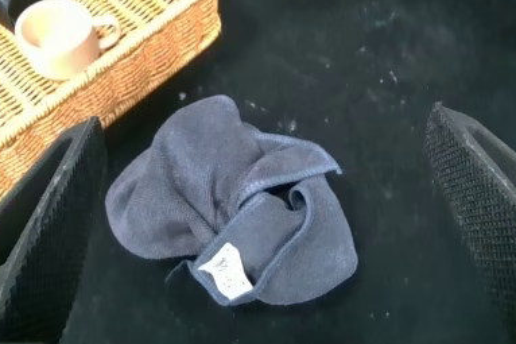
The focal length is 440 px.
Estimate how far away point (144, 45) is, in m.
0.31
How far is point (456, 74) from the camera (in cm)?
36.9
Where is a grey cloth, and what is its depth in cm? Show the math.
Location: (225, 185)
Edge pixels: (144, 152), (352, 272)
Apparent size = √((352 - 144)² + (272 - 152)²) = 240 px
True size ≈ 14.9 cm
Distance = focal length · true size / apparent size = 440 · 14.9 / 240 = 27.3 cm
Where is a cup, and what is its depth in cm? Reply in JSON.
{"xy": [59, 43], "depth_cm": 34.0}
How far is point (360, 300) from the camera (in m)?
0.29
